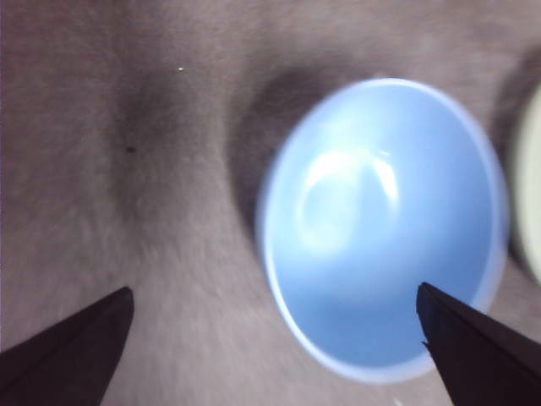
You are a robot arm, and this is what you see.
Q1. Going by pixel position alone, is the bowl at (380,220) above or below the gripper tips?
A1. above

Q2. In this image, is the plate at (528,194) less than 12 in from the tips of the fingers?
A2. yes

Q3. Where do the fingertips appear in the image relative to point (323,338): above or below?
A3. above

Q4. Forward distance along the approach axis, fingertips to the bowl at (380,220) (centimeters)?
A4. 11.4 cm

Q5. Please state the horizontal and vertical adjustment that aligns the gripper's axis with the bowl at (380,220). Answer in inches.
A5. right 2.5 in and down 0.9 in

